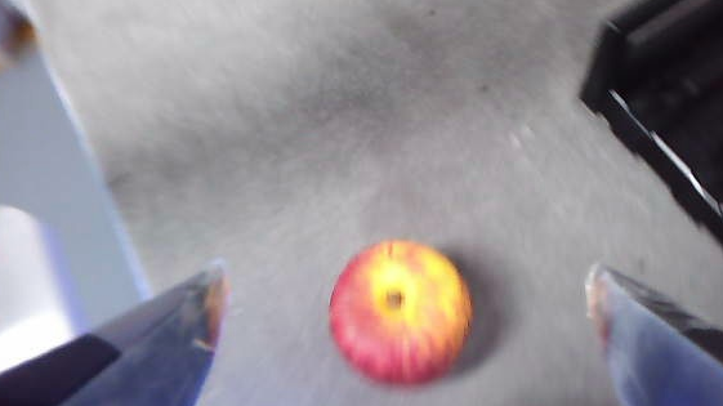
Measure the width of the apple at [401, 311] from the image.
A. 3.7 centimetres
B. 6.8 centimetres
B
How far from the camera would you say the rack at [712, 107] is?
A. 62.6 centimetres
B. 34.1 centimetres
B
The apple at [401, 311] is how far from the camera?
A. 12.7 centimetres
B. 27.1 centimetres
B
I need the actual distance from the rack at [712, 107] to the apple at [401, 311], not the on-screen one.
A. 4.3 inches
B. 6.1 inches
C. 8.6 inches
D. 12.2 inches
C
